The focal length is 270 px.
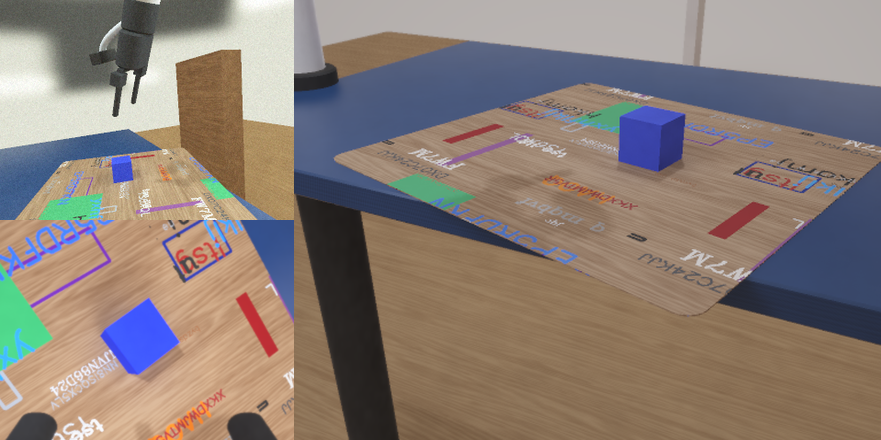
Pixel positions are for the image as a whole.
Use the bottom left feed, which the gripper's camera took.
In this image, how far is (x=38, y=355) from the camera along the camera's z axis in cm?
25.9

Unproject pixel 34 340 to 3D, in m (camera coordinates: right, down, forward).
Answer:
(-0.107, 0.011, 0.260)

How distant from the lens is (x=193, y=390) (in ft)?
0.961

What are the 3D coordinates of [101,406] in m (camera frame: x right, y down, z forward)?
(-0.046, 0.078, 0.266)

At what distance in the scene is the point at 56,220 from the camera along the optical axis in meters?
0.282

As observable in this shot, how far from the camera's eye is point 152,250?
303mm

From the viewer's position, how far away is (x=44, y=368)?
259 mm

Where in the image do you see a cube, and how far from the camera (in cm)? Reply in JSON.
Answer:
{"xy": [139, 337], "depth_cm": 23.7}

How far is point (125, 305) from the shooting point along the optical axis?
0.943 ft

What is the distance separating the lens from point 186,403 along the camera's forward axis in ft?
0.948

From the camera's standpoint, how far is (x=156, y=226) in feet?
1.008
